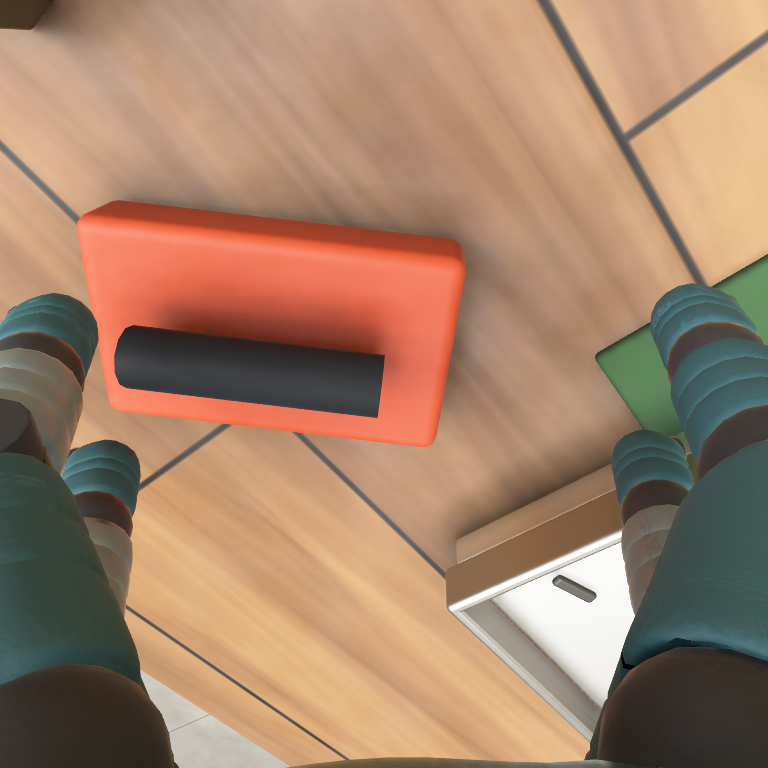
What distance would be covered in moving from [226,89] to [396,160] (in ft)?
0.15

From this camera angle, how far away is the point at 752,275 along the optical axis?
6.03 inches

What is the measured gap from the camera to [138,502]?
21.8 cm

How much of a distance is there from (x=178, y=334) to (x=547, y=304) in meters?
0.10

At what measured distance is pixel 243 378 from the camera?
0.438 ft

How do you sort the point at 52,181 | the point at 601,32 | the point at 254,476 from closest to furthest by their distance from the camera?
the point at 601,32
the point at 52,181
the point at 254,476

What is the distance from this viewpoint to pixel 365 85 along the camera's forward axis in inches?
5.46

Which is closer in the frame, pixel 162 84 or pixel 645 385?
pixel 162 84

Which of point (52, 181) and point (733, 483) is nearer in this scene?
point (733, 483)

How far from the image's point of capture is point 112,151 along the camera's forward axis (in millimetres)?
151

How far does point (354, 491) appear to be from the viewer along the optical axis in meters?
0.21

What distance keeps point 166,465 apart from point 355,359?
0.356 feet

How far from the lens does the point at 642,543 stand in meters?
0.11

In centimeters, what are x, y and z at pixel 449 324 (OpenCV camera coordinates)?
(1.7, -1.6, 14.7)

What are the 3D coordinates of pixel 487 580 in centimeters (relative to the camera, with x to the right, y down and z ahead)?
(3.4, 6.5, 18.6)

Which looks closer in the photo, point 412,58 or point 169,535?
point 412,58

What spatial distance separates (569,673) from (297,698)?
0.442ft

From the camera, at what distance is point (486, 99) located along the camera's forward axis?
0.454ft

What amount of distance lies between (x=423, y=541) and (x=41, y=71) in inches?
7.47

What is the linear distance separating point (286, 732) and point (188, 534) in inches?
5.77

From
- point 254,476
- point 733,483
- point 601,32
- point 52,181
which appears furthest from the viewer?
point 254,476

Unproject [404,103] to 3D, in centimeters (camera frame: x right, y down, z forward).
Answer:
(0.5, -7.0, 14.0)

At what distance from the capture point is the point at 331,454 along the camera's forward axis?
0.20 metres
